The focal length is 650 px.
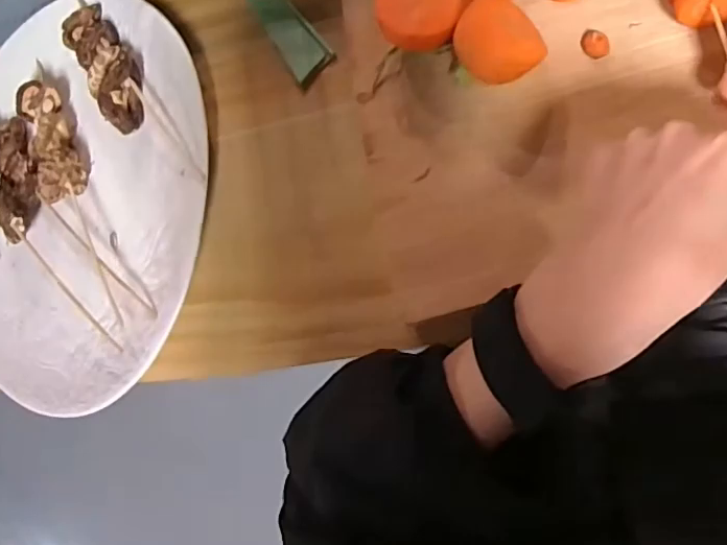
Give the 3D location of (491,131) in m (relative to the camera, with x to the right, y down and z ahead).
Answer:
(0.069, -0.076, 0.336)

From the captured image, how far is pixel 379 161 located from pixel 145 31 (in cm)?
21.3

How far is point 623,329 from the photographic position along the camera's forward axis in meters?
0.228

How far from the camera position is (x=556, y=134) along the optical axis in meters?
0.326

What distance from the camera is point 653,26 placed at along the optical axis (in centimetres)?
31.0

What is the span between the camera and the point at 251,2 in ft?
1.389

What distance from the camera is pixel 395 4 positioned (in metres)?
0.332

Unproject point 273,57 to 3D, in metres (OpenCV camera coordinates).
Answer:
(-0.064, -0.134, 0.405)

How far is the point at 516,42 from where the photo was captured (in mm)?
311

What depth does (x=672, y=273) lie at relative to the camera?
219 mm

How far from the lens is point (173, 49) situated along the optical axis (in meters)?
0.412

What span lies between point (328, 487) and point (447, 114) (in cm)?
20.5

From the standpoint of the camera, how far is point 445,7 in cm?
32.5

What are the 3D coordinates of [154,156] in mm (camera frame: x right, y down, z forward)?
(-144, -67, 415)
